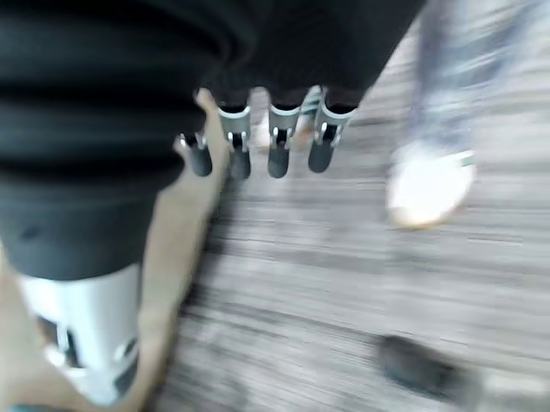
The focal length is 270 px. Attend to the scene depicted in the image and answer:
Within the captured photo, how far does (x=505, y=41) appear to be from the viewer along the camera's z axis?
0.223 meters

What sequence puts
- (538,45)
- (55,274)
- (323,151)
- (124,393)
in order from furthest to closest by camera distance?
(538,45), (323,151), (124,393), (55,274)

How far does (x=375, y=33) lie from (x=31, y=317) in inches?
15.31

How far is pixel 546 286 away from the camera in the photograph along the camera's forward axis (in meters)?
0.360

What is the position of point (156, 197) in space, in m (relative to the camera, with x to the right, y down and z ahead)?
(-0.026, -0.005, 0.066)

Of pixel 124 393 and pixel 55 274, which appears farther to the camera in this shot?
pixel 124 393

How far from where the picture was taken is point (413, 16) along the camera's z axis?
0.067 meters

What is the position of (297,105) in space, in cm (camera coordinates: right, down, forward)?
(1.9, -6.1, 14.6)

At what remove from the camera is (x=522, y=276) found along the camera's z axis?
1.225 feet

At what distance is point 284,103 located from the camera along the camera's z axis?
139 mm

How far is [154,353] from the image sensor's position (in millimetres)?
490

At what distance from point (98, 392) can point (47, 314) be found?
0.101ft

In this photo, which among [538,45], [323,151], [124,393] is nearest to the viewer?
[124,393]

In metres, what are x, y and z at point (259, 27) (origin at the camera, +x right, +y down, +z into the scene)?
(-0.001, -0.043, 0.060)

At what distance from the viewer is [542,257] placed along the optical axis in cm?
37.3

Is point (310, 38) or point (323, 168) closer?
point (310, 38)

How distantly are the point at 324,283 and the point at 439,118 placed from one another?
0.947 feet

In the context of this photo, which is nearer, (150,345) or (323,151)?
(323,151)

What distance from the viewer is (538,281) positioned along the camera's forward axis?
1.198ft

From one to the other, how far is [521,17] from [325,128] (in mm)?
219

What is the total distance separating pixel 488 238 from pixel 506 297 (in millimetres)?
86

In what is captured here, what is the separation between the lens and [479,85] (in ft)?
0.852

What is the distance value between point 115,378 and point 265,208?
1.605 feet
